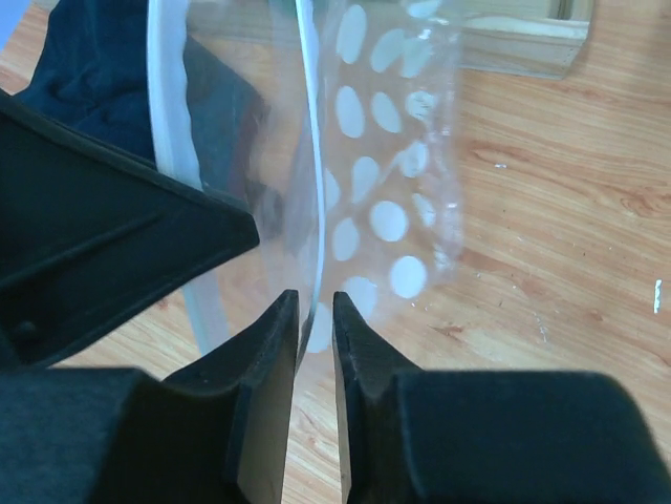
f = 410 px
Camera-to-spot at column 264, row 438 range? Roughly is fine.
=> 7 centimeters
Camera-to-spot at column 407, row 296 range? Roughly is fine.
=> 34 centimeters
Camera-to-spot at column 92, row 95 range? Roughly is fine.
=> 40 centimeters
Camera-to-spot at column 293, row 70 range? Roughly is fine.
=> 40 centimeters
